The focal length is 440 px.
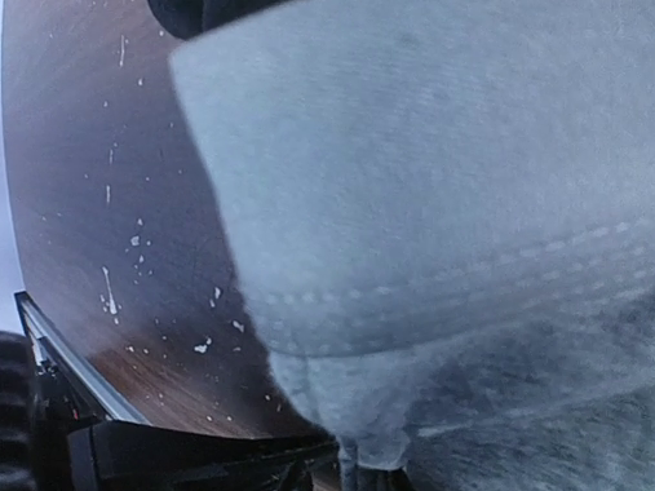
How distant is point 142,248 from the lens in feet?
0.683

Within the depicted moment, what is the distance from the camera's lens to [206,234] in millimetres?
168

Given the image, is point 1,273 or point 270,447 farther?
point 1,273

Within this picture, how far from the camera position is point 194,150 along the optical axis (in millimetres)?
162

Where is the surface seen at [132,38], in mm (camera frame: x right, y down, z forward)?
(-93, -98, 179)

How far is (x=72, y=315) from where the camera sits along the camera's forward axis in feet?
1.104

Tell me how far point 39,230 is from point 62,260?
0.076 m

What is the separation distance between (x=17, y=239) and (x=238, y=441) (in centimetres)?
50.2

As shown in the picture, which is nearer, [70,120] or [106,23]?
[106,23]

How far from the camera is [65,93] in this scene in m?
0.251

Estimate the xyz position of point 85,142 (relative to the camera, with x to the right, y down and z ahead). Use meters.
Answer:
(-0.147, -0.062, 0.236)

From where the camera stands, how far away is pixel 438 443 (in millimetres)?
92

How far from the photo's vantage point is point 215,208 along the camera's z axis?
0.160 m

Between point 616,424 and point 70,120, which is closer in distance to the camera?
point 616,424

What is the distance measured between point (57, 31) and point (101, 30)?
0.092m

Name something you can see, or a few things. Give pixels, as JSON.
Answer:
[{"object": "grey underwear", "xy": [473, 197]}]

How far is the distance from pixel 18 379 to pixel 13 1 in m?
0.512

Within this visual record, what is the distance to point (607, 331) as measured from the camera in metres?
0.068
